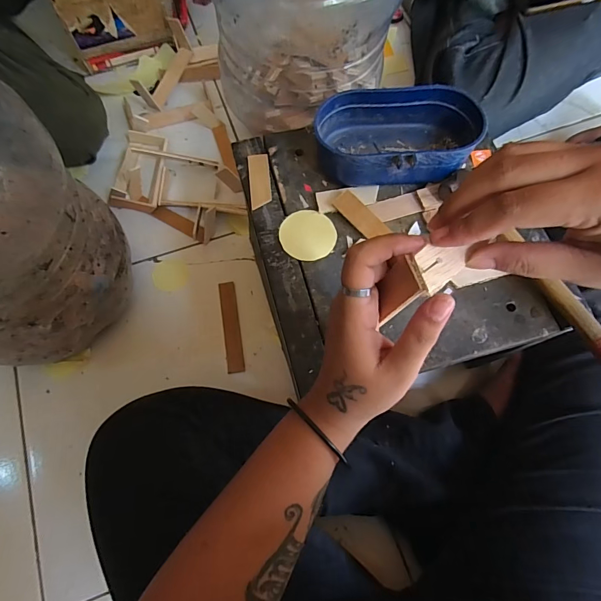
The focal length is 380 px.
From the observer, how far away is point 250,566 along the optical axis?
22.9cm

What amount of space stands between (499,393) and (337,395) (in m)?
0.316

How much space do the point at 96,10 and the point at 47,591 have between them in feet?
2.652

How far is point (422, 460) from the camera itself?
419 millimetres

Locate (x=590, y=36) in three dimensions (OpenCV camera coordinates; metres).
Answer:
(0.431, -0.391, 0.563)

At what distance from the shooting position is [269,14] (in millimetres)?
594

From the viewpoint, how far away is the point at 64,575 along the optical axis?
44.5 centimetres

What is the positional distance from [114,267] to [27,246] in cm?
13.7

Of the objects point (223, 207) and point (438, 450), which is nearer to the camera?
point (438, 450)

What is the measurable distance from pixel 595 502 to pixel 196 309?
0.492 m

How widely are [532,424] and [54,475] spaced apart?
1.846 feet

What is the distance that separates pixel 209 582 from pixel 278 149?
37.2cm

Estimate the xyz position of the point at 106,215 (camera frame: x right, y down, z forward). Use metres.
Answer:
(-0.241, -0.105, 0.473)

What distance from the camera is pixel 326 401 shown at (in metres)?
0.243

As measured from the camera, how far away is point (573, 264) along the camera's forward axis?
0.607 feet

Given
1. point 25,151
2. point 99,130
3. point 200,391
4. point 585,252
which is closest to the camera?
point 585,252

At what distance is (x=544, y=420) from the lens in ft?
1.288

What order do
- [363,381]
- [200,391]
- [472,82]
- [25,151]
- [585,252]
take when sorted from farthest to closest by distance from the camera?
[472,82] → [200,391] → [25,151] → [363,381] → [585,252]

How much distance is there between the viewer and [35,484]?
1.531ft

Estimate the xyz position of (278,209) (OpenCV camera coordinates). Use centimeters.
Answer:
(-2.2, -9.1, 37.7)

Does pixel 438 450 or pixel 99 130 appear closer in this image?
pixel 438 450

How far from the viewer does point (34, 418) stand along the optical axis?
49.6 cm

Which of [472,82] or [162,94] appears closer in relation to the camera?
[472,82]
